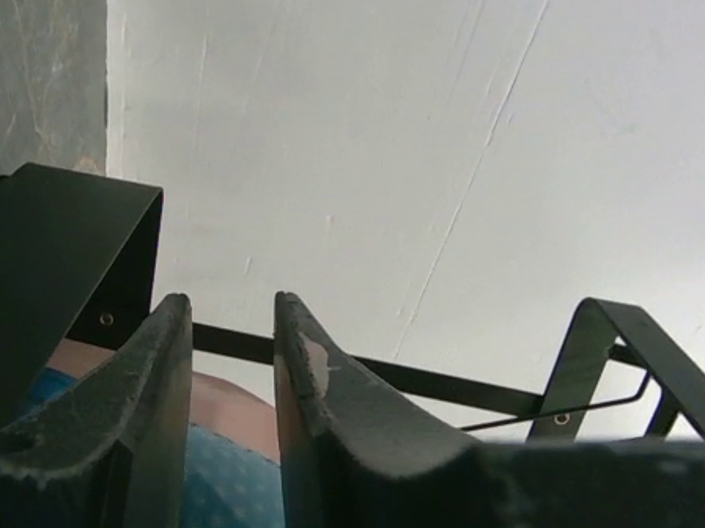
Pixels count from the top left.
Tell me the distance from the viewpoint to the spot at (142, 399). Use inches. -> roughly 3.4 in
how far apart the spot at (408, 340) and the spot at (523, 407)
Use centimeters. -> roughly 28.9 cm
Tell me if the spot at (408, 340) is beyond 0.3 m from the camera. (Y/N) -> Y
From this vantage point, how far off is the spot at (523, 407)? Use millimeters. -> roughly 282 mm
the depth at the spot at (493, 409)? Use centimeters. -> roughly 27.7 cm
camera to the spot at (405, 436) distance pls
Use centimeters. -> roughly 7.8 cm
